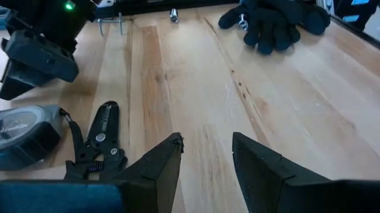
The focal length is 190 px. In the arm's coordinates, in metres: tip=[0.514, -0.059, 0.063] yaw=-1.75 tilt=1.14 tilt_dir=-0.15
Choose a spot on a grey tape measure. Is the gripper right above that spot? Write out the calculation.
Grey tape measure: at (24, 136)
Spot straight below the gripper: (208, 188)
Offset right in the picture ≈ -0.150 m
Offset up in the picture ≈ 0.030 m
Picture right, in the arm's axes = (cos(yaw), sin(yaw)) = (cos(-1.75), sin(-1.75)) = (-0.178, -0.984)
Picture up, in the arm's axes = (-sin(yaw), cos(yaw)) = (0.984, -0.178)
Move = offset right × picture right + offset up × picture up = -0.150 × (-0.178, -0.984) + 0.030 × (0.984, -0.178) = (0.056, 0.142) m
Goal = tip + move = (0.514, -0.059) + (0.056, 0.142) = (0.570, 0.083) m
Length of the move = √(0.056² + 0.142²) = 0.153 m
Lined up (within 0.02 m)? 0.153 ≥ 0.02, so no
